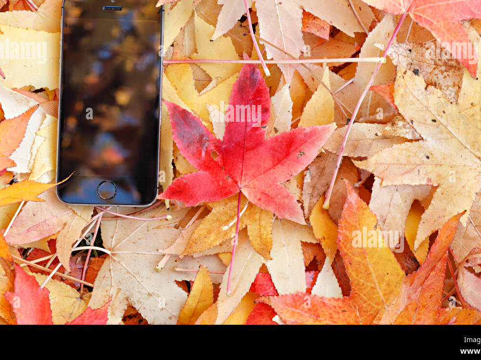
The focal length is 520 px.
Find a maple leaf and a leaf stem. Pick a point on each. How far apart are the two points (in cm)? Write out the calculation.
Maple leaf: pixel (374, 280), depth ≈ 28.1 cm
Leaf stem: pixel (281, 60), depth ≈ 30.2 cm
Difference in the image plane ≈ 13.1 cm
Depth difference = 30.2 - 28.1 = 2.1 cm
Total distance = √(difference in the image plane² + depth difference²) = √(13.1² + 2.1²) = 13.3 cm
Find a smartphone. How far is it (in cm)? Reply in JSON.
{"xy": [111, 98], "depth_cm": 31.3}
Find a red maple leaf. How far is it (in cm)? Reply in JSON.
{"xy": [243, 152], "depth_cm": 28.6}
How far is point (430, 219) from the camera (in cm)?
29.2
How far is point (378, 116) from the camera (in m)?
0.306
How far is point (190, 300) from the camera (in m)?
0.301
